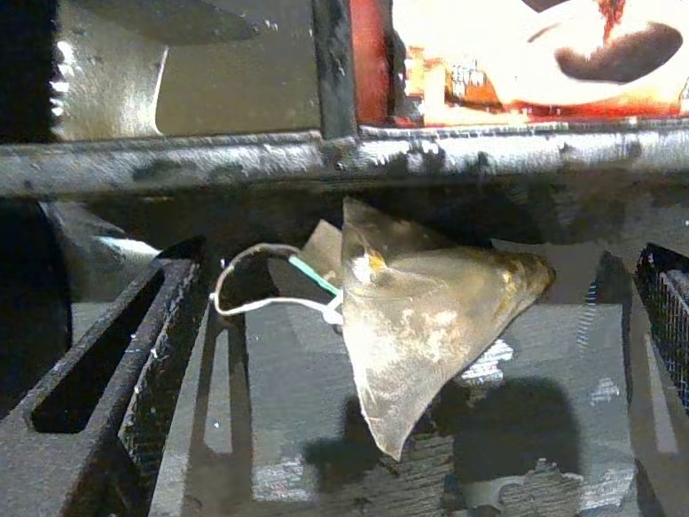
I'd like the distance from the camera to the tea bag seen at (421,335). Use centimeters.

Somewhere near 10.9cm.

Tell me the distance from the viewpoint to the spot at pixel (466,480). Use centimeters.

It's about 13.4cm away.

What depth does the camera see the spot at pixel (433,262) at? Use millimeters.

I'd estimate 108mm.

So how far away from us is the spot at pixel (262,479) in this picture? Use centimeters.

Estimated at 14.0cm.

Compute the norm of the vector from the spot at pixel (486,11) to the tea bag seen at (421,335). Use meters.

0.060m or so.

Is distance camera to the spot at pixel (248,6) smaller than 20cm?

Yes

